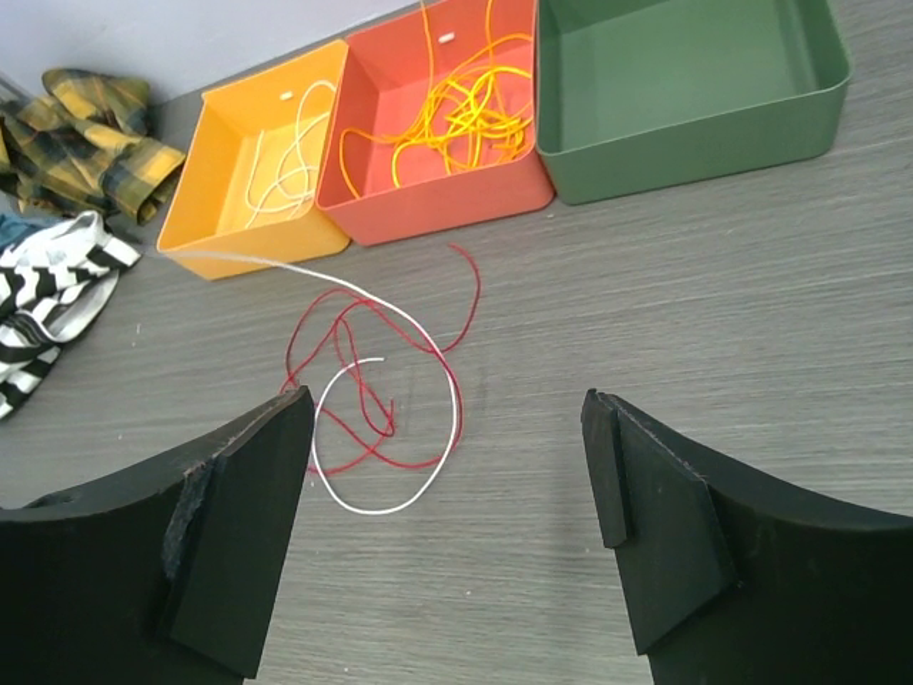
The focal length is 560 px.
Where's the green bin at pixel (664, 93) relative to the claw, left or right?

Hmm, right.

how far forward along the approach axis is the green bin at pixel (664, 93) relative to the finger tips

Around 33.6 cm to go.

